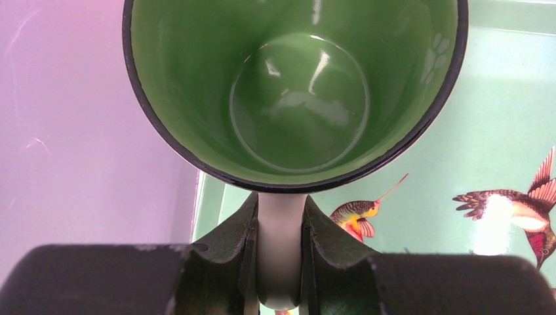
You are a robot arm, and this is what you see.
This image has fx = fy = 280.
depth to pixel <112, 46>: 249mm
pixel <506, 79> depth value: 167mm
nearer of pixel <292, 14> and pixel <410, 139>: pixel <410, 139>
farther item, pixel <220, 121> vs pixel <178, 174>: pixel <178, 174>
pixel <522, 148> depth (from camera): 167mm
